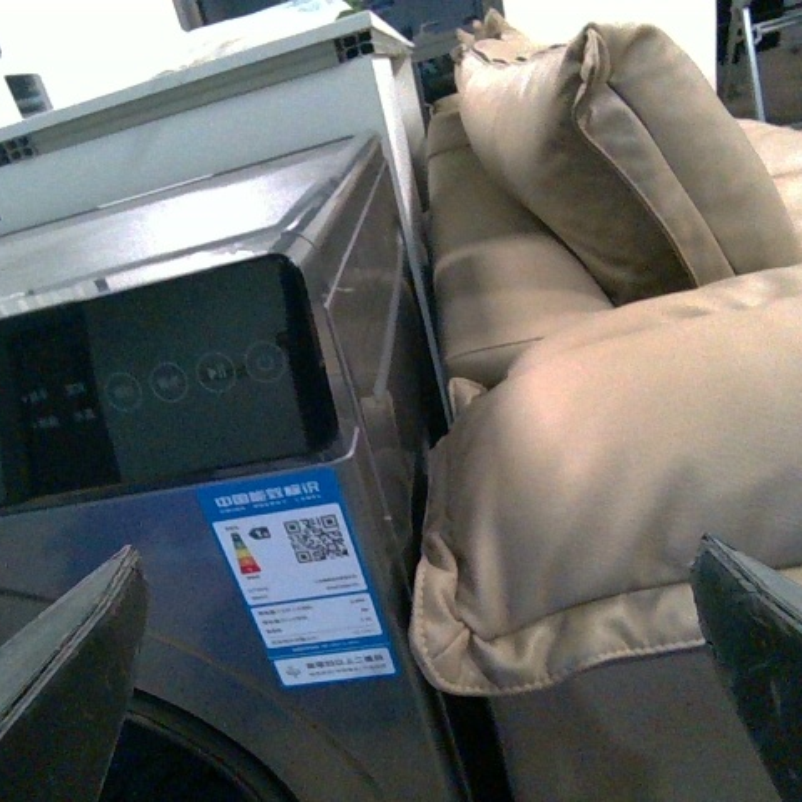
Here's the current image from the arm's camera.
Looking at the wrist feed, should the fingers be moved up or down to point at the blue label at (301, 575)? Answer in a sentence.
The gripper, to aim squarely at the blue label at (301, 575), must move in the image down.
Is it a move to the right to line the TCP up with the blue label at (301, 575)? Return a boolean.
false
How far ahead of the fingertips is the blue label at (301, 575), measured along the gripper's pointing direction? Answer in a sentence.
For the fingertips to be even with the blue label at (301, 575), the arm must advance 167 millimeters.
